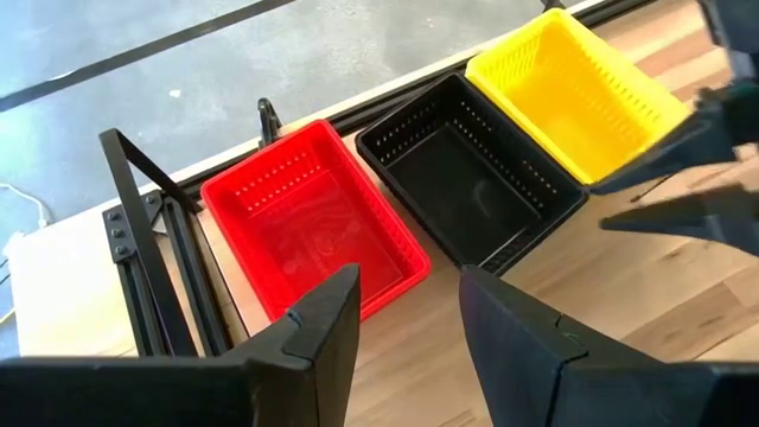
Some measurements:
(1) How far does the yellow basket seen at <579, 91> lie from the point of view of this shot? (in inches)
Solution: 15.0 inches
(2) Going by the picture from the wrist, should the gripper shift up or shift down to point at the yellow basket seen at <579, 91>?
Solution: up
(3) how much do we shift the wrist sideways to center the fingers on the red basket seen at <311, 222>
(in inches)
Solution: left: 3.0 inches
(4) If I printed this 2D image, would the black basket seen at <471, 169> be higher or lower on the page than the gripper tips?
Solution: higher
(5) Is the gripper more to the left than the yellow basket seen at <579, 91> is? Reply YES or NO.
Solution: YES
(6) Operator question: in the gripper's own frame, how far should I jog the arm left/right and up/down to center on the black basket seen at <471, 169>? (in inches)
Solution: right: 3.0 inches, down: 1.2 inches
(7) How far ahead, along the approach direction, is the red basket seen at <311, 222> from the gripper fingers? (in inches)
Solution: 9.4 inches
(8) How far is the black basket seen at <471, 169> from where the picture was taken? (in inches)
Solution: 15.1 inches
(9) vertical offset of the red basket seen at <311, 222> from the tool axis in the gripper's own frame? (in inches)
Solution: down: 2.8 inches
